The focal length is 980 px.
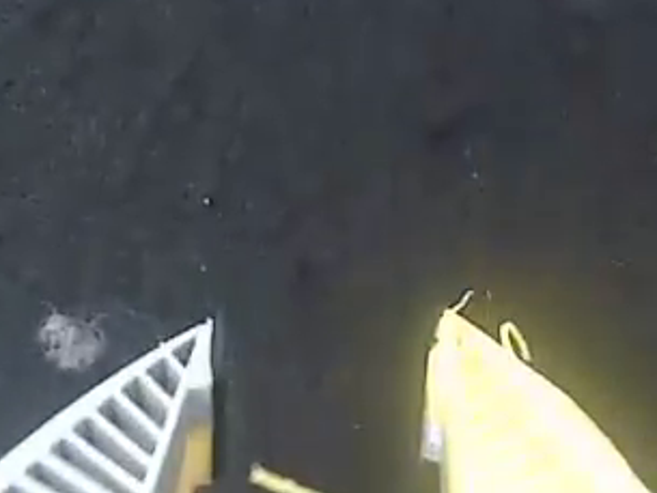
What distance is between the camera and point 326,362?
0.559 ft

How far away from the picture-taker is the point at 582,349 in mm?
173

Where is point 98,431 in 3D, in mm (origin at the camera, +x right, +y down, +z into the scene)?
(-26, 21, 112)

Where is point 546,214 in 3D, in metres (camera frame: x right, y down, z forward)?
(0.041, -0.006, 0.183)

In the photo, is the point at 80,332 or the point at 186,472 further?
the point at 80,332

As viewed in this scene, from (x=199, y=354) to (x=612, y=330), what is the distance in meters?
0.082

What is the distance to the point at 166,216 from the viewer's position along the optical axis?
17.9 cm

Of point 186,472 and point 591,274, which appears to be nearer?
point 186,472

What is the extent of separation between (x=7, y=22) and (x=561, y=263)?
4.61 inches

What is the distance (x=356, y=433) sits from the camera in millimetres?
166

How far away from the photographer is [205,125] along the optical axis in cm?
18.6

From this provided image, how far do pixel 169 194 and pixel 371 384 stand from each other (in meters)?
0.051

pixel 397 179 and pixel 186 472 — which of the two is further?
pixel 397 179

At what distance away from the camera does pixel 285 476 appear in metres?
0.163

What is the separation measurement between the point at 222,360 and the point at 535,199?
66 millimetres

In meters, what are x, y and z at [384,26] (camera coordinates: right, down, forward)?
(0.011, -0.045, 0.197)

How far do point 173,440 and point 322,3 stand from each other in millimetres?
114

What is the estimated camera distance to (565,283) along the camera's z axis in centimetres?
17.7

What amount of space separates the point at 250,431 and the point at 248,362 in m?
0.012

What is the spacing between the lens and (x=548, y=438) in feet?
0.361

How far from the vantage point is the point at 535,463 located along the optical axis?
0.107 metres
